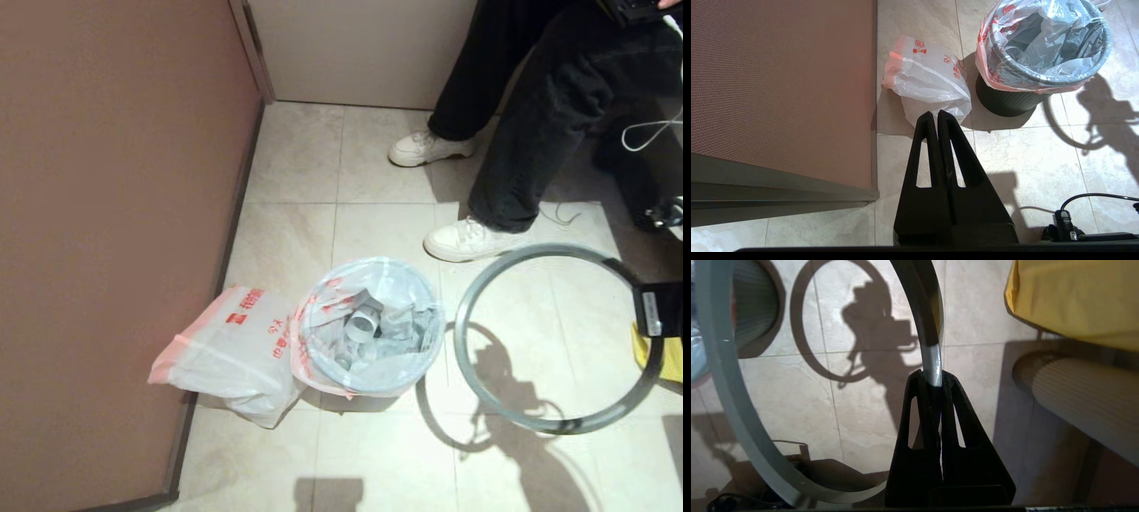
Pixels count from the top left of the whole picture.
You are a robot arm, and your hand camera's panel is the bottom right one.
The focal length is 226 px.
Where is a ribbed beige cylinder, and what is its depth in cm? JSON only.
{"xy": [1082, 400], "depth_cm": 45.1}
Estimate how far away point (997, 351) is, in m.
0.642
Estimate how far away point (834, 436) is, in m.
0.648
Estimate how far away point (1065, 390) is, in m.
0.494
